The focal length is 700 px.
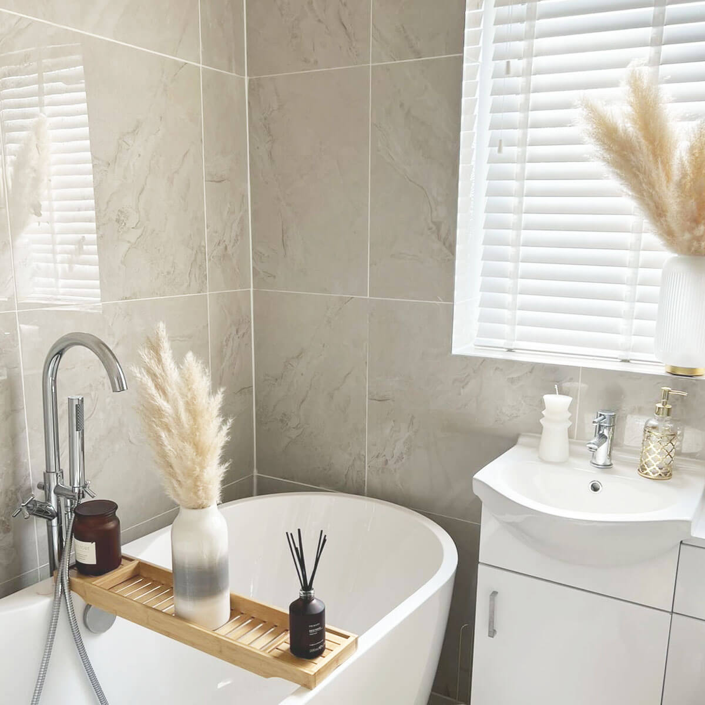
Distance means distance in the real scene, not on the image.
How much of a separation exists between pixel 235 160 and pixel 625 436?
4.60 ft

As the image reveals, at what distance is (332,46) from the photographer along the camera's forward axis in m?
2.04

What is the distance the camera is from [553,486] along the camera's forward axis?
1.72m

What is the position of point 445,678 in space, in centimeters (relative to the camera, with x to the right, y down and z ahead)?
(28, 99, 212)

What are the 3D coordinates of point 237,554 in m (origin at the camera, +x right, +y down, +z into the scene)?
(-0.34, 0.60, 2.05)

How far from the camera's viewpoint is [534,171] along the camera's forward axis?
75.3 inches

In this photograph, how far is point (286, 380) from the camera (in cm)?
229

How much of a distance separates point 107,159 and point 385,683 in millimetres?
1400

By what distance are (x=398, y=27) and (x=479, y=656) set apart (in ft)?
5.45

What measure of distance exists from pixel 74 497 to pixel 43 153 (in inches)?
31.2

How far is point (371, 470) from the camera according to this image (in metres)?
2.18

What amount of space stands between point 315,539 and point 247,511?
23 centimetres

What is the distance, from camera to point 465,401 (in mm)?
1981

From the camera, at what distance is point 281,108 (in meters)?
2.16

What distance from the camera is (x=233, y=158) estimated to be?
7.16 feet

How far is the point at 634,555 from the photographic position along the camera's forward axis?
1401 millimetres

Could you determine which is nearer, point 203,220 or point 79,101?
point 79,101

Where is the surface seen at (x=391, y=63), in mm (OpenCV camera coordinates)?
(109, -809, 1955)

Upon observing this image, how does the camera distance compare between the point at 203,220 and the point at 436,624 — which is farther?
the point at 203,220

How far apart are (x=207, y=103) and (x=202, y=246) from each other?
0.42 meters

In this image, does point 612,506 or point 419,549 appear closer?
point 612,506
